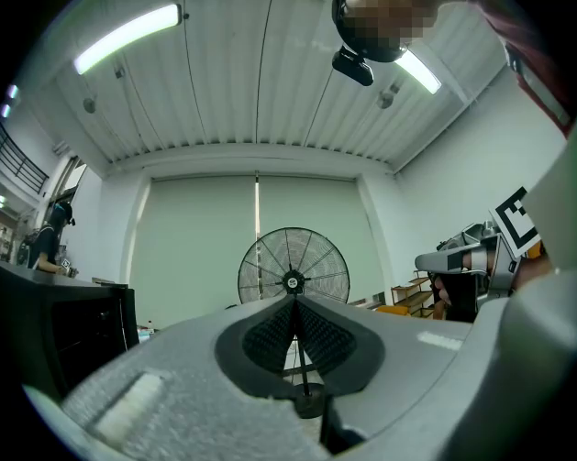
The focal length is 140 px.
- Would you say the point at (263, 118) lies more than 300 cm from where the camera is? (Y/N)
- N
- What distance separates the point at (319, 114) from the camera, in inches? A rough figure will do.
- 56 in
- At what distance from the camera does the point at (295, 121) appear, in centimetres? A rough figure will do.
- 152 cm
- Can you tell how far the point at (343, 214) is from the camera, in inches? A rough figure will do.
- 79 in
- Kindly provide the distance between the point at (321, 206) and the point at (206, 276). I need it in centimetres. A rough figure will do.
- 175 cm
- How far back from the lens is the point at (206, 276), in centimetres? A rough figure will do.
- 140 cm
